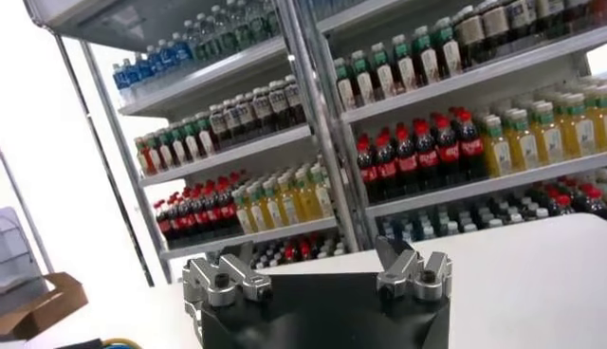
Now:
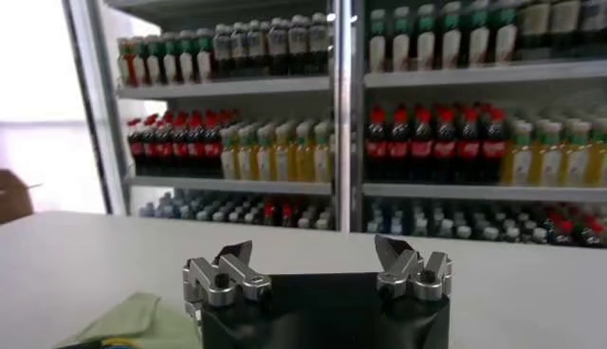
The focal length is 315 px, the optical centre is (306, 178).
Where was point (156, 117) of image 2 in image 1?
[177, 194]
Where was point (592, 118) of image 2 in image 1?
[557, 95]
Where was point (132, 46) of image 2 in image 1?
[146, 142]
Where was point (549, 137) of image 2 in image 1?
[519, 123]
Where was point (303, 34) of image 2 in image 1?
[281, 95]
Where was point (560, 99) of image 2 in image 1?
[527, 85]
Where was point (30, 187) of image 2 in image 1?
[82, 283]
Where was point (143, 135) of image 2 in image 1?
[168, 212]
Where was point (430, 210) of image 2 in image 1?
[436, 216]
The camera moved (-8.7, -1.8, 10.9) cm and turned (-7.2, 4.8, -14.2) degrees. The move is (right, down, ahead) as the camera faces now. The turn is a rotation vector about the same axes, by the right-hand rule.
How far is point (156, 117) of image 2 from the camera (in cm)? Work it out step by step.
Same point in image 1: (177, 194)
Lens distortion: small
Corrected for the turn = (177, 194) rotated by (7.2, -4.8, 14.2) degrees = (149, 117)
Parallax in x = 149 - 156 = -7 px, too small to triangulate
Estimated depth ≈ 137.4 cm
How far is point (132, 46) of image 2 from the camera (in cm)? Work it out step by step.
Same point in image 1: (146, 142)
Lens distortion: small
Corrected for the turn = (146, 142) rotated by (7.2, -4.8, 14.2) degrees = (126, 54)
Parallax in y = 54 - 46 = 8 px, too small to triangulate
Estimated depth ≈ 121.5 cm
